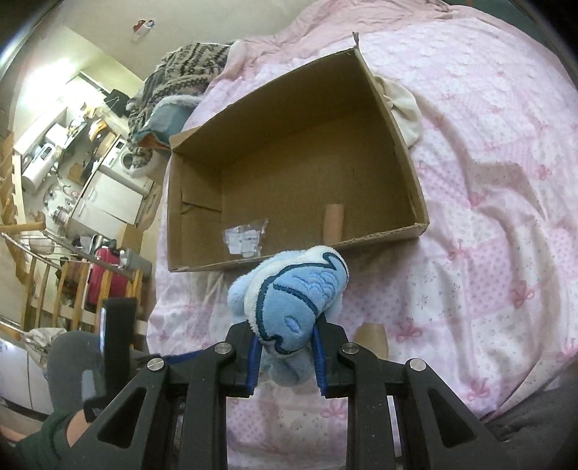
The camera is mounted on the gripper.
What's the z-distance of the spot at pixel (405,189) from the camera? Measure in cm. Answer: about 20.8 cm
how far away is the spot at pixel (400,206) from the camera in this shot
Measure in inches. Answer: about 8.4 in
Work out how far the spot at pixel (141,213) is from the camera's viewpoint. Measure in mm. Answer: about 2301 mm
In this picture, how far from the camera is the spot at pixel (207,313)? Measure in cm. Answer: about 30.9 cm
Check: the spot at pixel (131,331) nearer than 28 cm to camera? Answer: yes
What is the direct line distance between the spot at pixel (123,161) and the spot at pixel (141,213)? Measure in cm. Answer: about 79.4 cm
